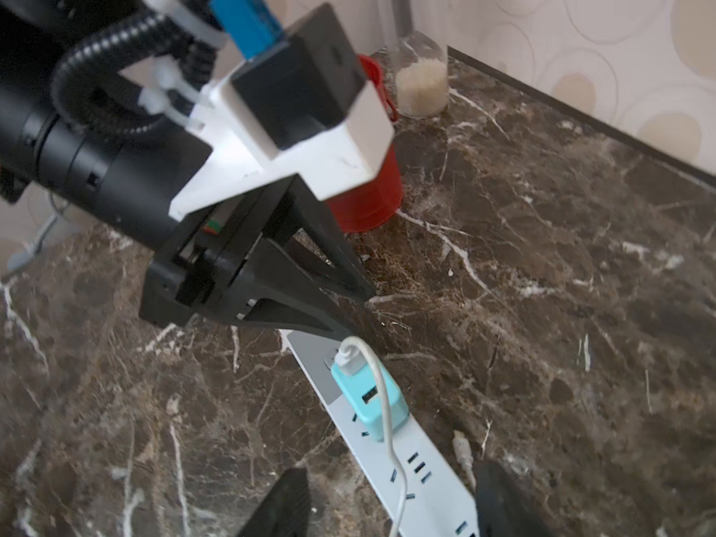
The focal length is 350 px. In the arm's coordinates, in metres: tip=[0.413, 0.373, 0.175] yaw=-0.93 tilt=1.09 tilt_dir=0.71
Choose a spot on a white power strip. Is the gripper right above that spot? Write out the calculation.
White power strip: at (441, 521)
Where the gripper would land: (425, 520)
Error right in the image ~ 0.008 m
Error up in the image ~ -0.001 m
Image right, in the arm's axes = (cos(yaw), sin(yaw)) = (cos(-0.93), sin(-0.93)) = (0.598, -0.802)
Image up, in the arm's axes = (-sin(yaw), cos(yaw)) = (0.802, 0.598)
Move = error right * image right + error up * image up = 0.008 * (0.598, -0.802) + (-0.001) * (0.802, 0.598) = (0.004, -0.007) m
New position = tip + move = (0.413, 0.373) + (0.004, -0.007) = (0.417, 0.366) m
Distance to move = sqrt(0.004**2 + (-0.007)**2) = 0.008 m
Lined up (within 0.02 m)? 0.008 < 0.02, so yes
